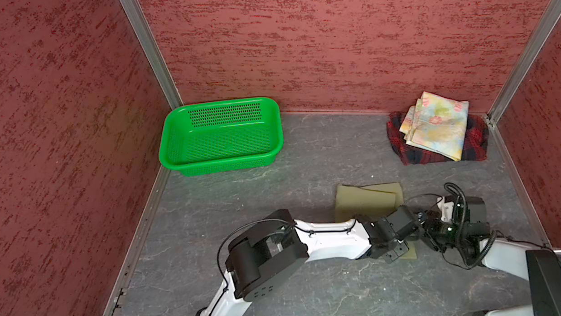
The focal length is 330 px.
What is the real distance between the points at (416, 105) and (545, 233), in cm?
56.5
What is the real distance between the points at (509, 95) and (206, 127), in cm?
109.4
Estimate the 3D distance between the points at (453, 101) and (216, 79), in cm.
83.2
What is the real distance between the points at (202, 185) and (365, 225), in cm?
59.7
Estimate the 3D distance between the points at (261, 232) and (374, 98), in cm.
81.2
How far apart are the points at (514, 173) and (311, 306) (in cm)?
82.6
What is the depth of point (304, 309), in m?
0.808
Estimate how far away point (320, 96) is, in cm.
120.8
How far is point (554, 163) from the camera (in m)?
0.963
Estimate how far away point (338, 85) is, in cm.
117.0
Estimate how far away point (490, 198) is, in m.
1.022
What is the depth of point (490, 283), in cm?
85.5
